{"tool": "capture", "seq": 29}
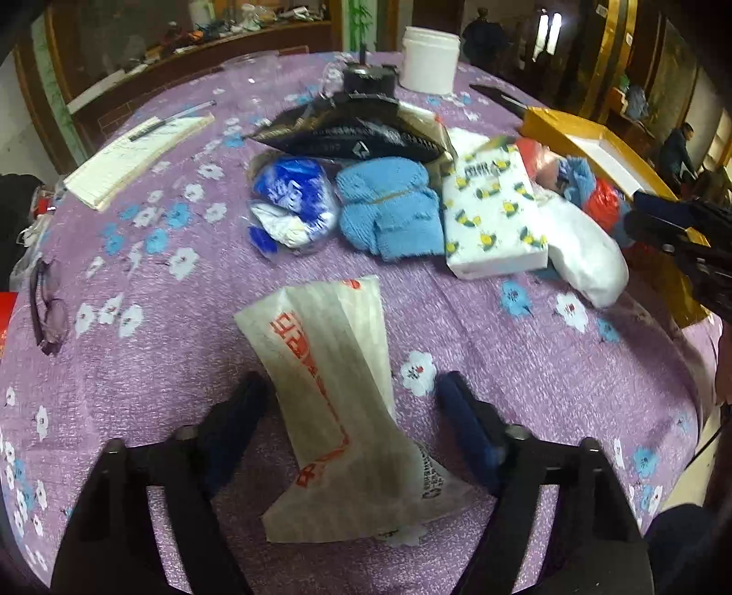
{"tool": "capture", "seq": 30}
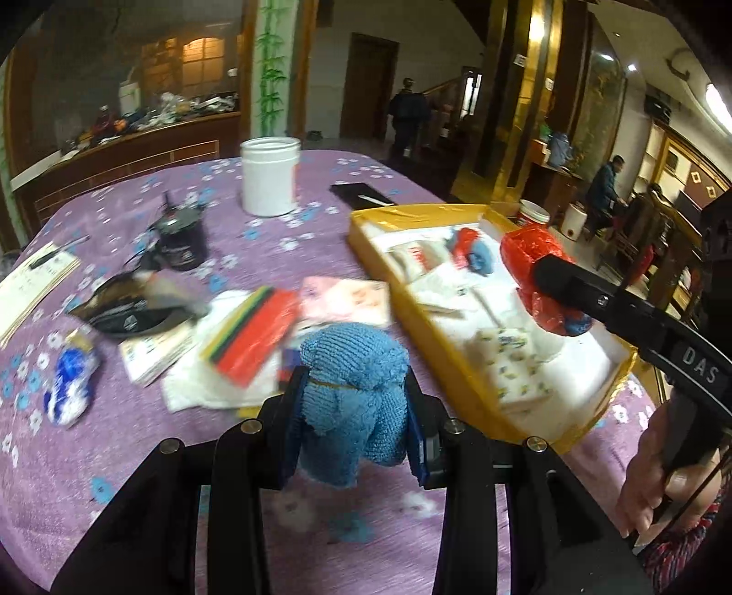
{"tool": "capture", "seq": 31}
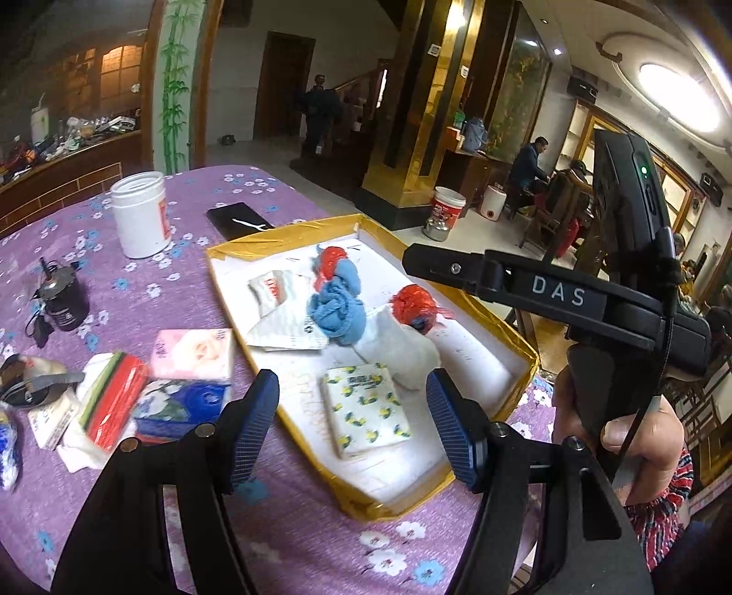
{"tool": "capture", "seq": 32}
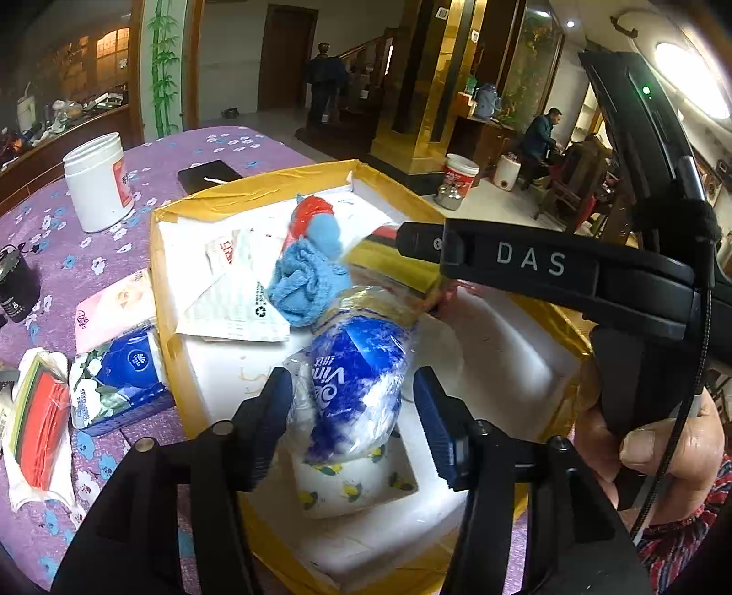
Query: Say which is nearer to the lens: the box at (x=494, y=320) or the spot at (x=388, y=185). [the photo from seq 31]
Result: the box at (x=494, y=320)
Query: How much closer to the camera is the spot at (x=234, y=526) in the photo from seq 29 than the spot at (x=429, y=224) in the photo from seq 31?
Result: 2.166 meters
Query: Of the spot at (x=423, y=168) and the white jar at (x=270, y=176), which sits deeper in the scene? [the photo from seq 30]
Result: the spot at (x=423, y=168)
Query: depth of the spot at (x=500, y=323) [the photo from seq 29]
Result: about 0.133 meters
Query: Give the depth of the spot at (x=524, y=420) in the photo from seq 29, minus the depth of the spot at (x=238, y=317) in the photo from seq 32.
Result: -0.053 meters
